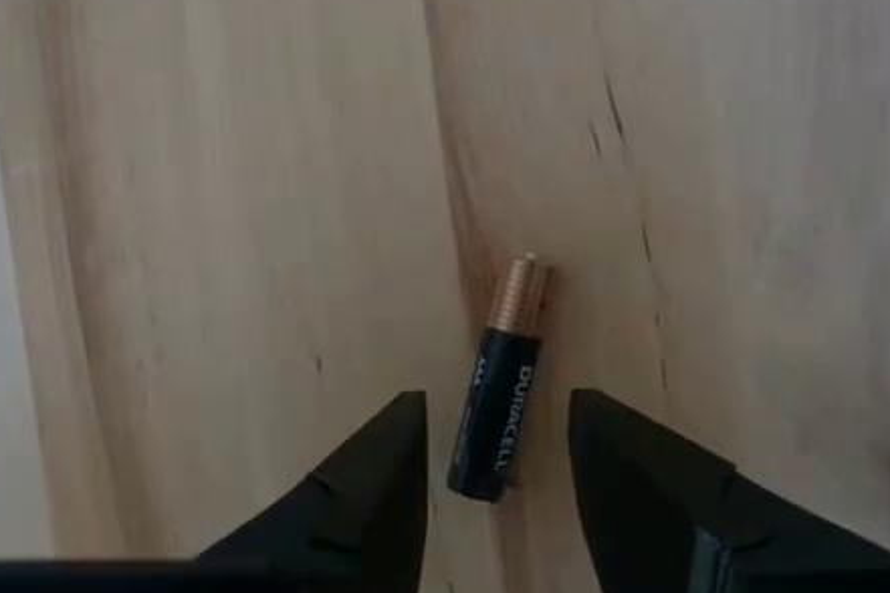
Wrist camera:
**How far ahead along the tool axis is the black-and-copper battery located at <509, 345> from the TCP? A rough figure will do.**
1 centimeter

